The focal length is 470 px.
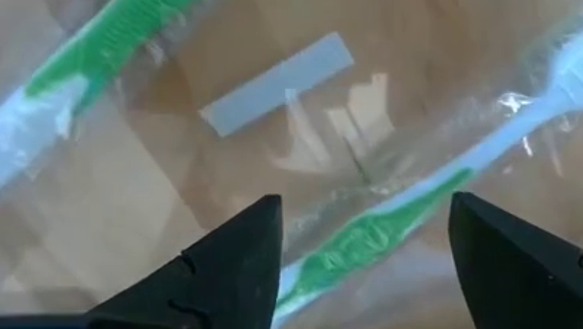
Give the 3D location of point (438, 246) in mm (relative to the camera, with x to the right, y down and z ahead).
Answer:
(44, 24, 140)

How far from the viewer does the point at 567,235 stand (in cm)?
13.7

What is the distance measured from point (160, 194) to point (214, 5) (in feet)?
0.17

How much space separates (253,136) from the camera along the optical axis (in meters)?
0.12

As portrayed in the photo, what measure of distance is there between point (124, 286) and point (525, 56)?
0.13m

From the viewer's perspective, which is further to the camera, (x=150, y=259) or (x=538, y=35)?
(x=150, y=259)

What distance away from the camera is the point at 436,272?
0.14m

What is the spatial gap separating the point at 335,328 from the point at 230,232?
8.7 cm

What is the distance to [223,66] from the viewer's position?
0.11 m

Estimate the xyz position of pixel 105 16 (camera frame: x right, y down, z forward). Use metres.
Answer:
(-0.040, -0.032, 0.103)

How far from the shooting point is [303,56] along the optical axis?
11.2 cm

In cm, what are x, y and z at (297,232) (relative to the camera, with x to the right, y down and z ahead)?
(0.2, 1.9, 13.7)

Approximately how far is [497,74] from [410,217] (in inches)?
1.73

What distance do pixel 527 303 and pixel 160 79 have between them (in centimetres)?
9.1

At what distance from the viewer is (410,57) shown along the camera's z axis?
0.11m

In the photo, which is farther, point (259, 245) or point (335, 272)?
point (335, 272)

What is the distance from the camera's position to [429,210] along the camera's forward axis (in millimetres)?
131

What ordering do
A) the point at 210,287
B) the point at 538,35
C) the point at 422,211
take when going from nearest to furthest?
the point at 210,287 < the point at 538,35 < the point at 422,211

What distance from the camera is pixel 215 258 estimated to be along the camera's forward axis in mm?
75

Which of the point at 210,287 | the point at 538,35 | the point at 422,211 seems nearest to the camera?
the point at 210,287

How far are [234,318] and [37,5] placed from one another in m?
0.08

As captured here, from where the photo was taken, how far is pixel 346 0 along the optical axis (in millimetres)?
105
